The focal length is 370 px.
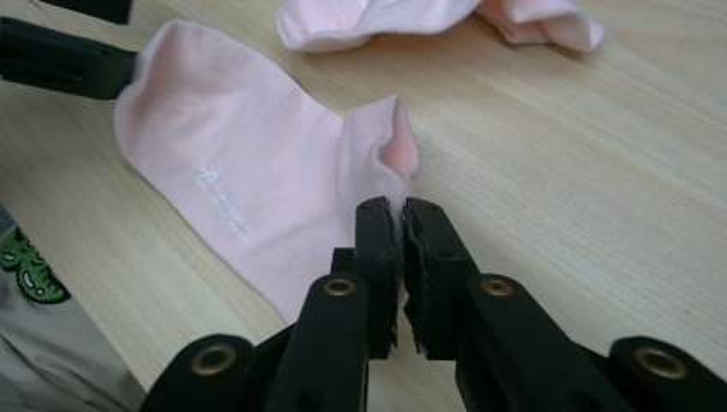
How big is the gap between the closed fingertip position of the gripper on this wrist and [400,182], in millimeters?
16

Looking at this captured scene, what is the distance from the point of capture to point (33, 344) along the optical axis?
0.22 m

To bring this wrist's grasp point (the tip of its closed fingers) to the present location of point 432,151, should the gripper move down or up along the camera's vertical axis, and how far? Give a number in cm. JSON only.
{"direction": "up", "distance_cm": 2.9}

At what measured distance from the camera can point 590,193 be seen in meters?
0.14

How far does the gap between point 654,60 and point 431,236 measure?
0.15 m

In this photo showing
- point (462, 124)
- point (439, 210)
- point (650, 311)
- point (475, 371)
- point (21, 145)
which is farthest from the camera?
point (21, 145)

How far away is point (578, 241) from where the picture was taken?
13.8cm

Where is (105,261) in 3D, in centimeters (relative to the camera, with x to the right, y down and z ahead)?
(-11.4, 2.5, 16.3)

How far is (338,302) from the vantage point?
66 mm

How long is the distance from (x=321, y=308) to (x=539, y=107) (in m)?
0.14

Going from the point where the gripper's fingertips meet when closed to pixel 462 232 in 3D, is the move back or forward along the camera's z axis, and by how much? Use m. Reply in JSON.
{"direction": "forward", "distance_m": 0.033}

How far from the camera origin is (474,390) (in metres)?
0.07

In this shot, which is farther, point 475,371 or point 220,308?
point 220,308

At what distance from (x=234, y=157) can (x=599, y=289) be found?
0.15m

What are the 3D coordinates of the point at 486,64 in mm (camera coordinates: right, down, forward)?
(56, -64, 170)

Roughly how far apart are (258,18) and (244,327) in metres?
0.16

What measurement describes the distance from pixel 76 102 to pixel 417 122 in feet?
0.60

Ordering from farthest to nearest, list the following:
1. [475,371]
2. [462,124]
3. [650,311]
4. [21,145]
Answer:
1. [21,145]
2. [462,124]
3. [650,311]
4. [475,371]

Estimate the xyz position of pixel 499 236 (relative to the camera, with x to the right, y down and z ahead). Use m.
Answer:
(0.053, 0.012, 0.143)

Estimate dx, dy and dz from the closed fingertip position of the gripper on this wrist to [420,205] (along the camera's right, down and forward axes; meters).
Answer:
(0.006, -0.007, -0.016)

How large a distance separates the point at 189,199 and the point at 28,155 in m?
0.10

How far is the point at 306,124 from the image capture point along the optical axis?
168mm

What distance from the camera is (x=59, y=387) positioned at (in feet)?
0.72

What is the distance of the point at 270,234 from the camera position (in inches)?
5.85

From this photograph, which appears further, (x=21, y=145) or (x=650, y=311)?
(x=21, y=145)

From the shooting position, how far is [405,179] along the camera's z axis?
105mm
